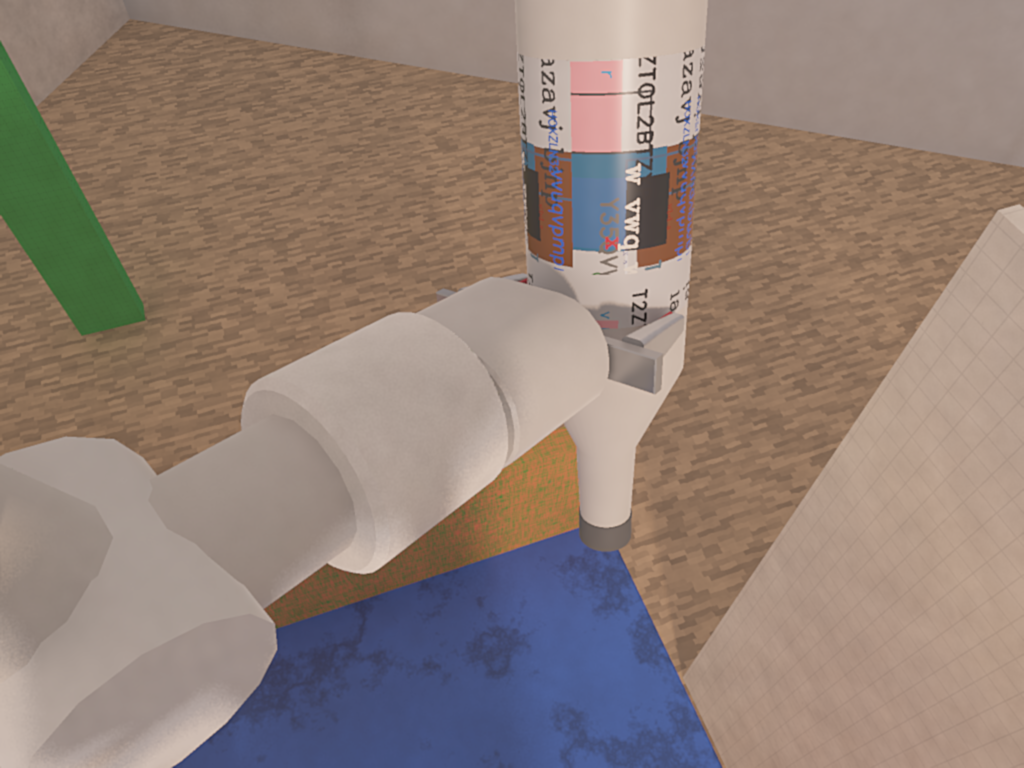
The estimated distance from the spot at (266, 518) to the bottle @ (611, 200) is 7 inches.
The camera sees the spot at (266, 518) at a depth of 9 inches.
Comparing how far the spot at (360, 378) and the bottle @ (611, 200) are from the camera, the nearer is the spot at (360, 378).
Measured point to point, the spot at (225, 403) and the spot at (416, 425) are 71 inches apart.
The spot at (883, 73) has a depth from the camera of 95 inches.
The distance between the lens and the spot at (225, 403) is 76 inches.
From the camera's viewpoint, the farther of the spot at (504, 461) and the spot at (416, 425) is the spot at (504, 461).
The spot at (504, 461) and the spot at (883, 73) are 103 inches apart.
